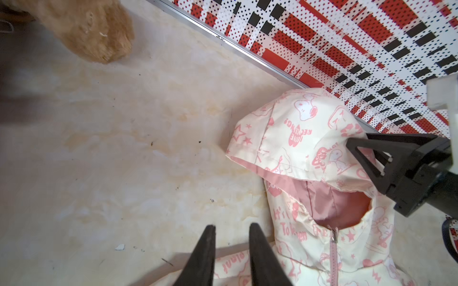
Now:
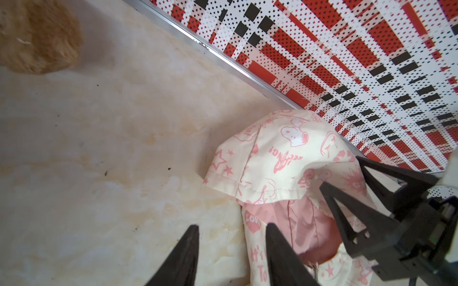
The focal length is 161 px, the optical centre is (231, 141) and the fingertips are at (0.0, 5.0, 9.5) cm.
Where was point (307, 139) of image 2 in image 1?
[315, 113]
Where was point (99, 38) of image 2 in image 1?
[137, 36]
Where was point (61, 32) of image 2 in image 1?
[122, 27]
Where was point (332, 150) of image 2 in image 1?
[339, 123]
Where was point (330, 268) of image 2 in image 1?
[351, 233]
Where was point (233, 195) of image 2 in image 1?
[253, 162]
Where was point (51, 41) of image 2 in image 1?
[116, 35]
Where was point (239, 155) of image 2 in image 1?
[256, 128]
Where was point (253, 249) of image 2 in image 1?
[276, 210]
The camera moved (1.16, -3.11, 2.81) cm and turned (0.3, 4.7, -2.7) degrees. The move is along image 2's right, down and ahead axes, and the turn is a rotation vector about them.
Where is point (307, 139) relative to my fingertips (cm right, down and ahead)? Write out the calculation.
In image 1: (315, 113)
Lens distortion: small, but non-square pixels can throw off triangulation
Estimated depth ≈ 20.5 cm
Right of the camera = (x − centre x) × depth / focal length = (307 − 231) × 20.5 / 161 = 9.7 cm
Down from the camera = (y − centre y) × depth / focal length = (139 − 141) × 20.5 / 161 = -0.3 cm
Offset = (right, down, depth) − fingertips = (9.7, -0.3, 20.5) − (0.0, 5.0, 9.5) = (9.7, -5.3, 11.0) cm
If I closed now, would that point be between the fingertips? no
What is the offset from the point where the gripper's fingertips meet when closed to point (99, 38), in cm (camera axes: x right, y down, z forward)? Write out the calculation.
In image 1: (137, 36)
Lens distortion: small
With the camera's turn undone = (137, 36) rotated by (-0.3, -4.7, 2.7) degrees = (124, 27)
Parallax in x = 124 − 99 = 25 px
Pixels from centre = 124 − 231 = -107 px
Depth = (focal length × move right − pixels from centre × move ahead) / parallax = (161 × 1.16 − (-107) × 2.81) / 25 = (186.76 − (-300.67)) / 25 = 487.43 / 25 = 19.5 cm
Right of the camera ≈ -16.1 cm
Down from the camera ≈ -11.8 cm
Offset = (right, down, depth) − fingertips = (-16.1, -11.8, 19.5) − (0.0, 5.0, 9.5) = (-16.1, -16.8, 10.0) cm
If I closed now, would that point be between the fingertips? no
